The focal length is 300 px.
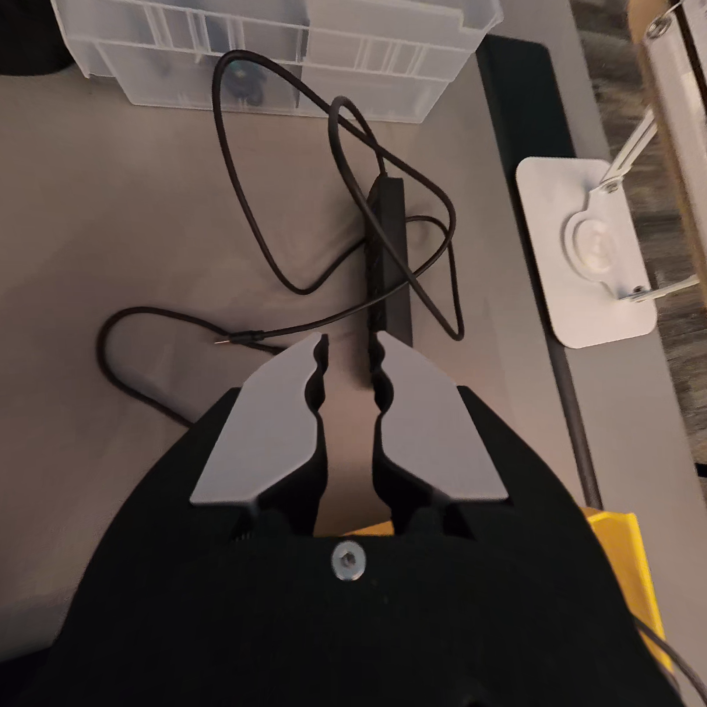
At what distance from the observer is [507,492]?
6.5 cm

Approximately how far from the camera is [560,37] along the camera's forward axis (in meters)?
0.39

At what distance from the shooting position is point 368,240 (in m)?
0.26

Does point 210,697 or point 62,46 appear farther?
point 62,46

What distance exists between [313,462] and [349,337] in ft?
0.64

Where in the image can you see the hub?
(390, 260)

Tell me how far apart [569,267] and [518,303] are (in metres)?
0.09

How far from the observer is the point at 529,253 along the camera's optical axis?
1.093 ft

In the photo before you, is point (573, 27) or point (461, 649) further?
point (573, 27)

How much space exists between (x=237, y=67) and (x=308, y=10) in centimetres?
6.6

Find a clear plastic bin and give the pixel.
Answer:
(284, 38)

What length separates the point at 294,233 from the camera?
10.35 inches

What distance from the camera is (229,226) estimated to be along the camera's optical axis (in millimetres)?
248

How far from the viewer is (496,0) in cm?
21.9

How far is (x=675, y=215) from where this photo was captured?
159.6cm

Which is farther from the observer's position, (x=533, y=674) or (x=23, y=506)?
(x=23, y=506)

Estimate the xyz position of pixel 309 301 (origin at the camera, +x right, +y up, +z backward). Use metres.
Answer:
(-0.038, 0.045, -0.258)

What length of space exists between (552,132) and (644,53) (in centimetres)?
15.9

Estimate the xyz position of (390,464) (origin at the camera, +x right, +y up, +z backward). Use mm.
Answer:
(9, -27, -71)
